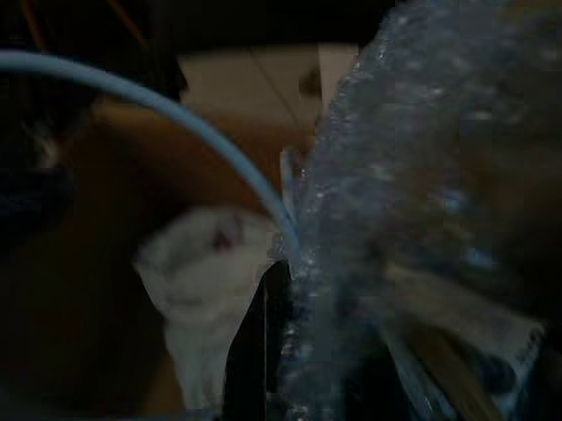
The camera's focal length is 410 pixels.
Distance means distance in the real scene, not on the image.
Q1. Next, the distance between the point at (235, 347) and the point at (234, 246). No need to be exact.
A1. roughly 0.36 metres

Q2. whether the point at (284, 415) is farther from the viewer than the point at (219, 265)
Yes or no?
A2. no

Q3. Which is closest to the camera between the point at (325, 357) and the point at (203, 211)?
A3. the point at (325, 357)

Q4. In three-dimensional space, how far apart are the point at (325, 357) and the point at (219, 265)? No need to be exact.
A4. roughly 0.35 metres

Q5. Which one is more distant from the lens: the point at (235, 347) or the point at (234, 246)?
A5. the point at (234, 246)

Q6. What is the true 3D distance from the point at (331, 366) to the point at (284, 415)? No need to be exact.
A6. roughly 0.01 metres

